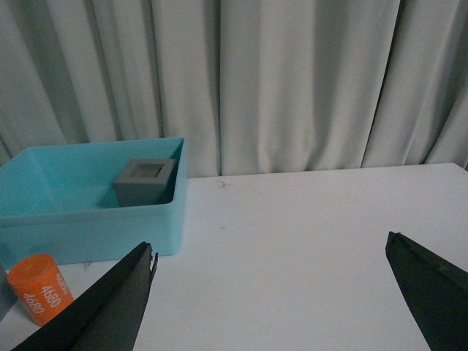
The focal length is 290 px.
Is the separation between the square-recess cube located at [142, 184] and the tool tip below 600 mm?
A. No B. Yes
B
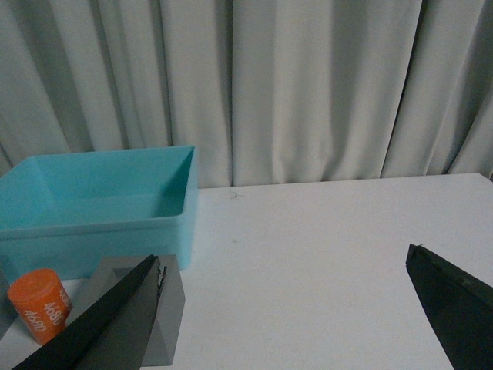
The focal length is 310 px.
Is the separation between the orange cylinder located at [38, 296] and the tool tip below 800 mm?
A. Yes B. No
A
